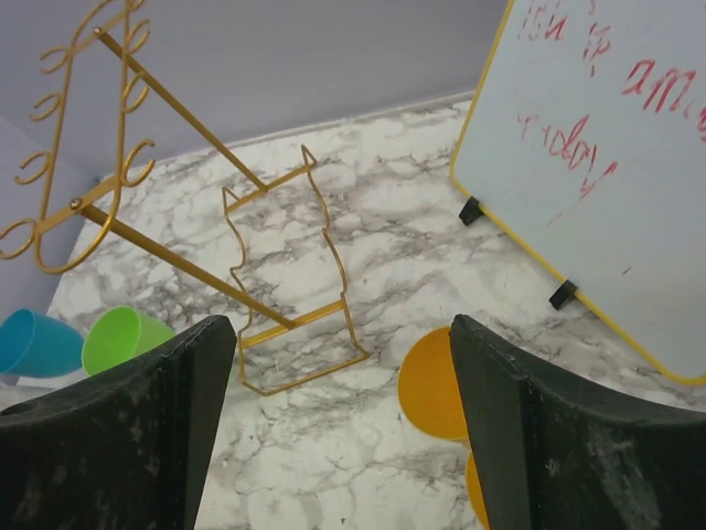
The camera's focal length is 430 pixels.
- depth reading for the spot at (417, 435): 46.7 centimetres
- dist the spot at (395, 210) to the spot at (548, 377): 52.8 centimetres
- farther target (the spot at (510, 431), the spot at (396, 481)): the spot at (396, 481)
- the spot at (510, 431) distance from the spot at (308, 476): 46.1 centimetres
